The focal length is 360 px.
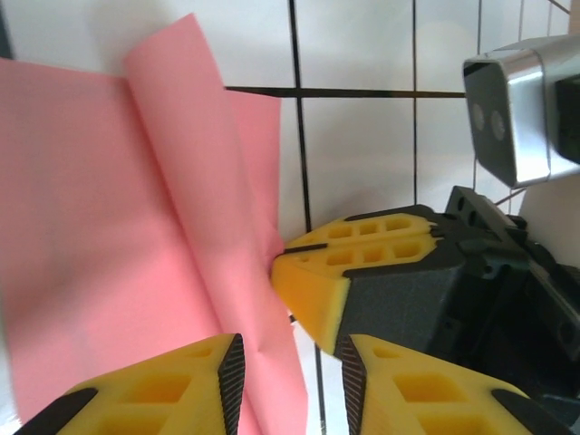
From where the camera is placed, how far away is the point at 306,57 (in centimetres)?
15.4

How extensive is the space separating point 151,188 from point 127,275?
29mm

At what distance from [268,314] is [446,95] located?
0.199m

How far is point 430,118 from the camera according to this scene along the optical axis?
235 mm

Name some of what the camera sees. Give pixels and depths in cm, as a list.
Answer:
- paper plane (136, 227): 11.3 cm

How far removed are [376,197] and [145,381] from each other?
0.160 metres

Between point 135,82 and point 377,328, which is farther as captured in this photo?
point 377,328

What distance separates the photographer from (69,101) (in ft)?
0.317

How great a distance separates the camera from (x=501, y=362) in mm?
118

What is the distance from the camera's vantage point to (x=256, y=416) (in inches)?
6.11

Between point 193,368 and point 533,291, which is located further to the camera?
point 533,291

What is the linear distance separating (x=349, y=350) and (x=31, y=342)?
0.086m

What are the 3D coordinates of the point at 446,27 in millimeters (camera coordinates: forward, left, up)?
(235, -105, 127)

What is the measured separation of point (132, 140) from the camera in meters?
0.109

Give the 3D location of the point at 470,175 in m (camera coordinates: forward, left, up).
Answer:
(0.292, -0.150, 0.036)

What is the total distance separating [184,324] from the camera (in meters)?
0.129

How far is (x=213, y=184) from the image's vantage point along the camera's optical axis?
117 mm

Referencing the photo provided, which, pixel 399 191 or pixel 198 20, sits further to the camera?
pixel 399 191
